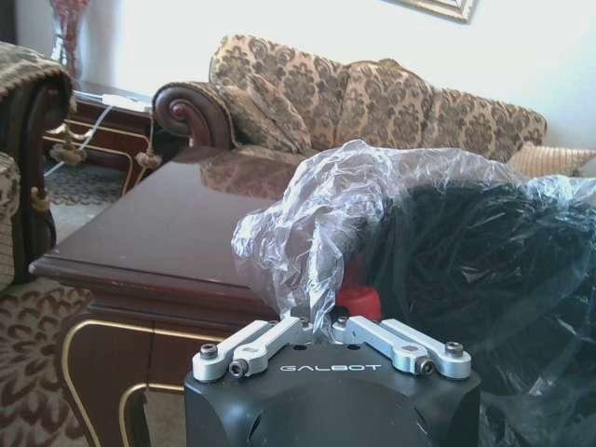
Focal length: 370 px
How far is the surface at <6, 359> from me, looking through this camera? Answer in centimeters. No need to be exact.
85 cm

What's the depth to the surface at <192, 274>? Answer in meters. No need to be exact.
0.43 m

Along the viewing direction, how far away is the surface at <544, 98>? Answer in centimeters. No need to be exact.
243 cm

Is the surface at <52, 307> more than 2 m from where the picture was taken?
No

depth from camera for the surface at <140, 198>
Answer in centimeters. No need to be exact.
61 cm

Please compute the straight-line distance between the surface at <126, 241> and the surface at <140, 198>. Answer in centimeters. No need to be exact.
17 cm

